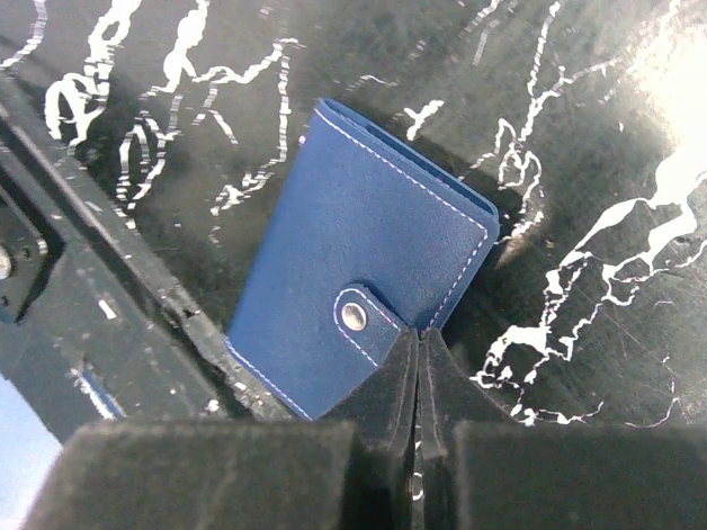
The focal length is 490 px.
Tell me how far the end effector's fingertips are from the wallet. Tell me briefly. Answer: Straight-line range from the fingertips to the wallet: 1.3 inches.
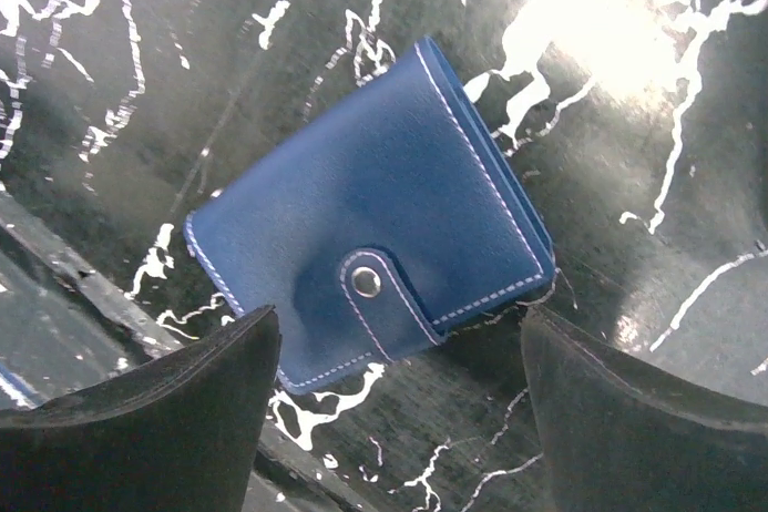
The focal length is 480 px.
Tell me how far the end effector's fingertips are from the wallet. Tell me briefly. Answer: Straight-line range from the fingertips to the wallet: 0.9 inches.
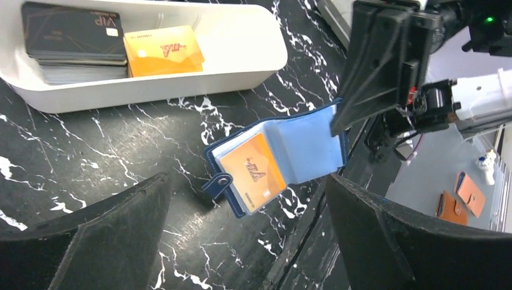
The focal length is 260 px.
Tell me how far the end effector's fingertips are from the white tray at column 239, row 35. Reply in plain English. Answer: Straight-line range from the fingertips to the white tray: 13.8 inches.
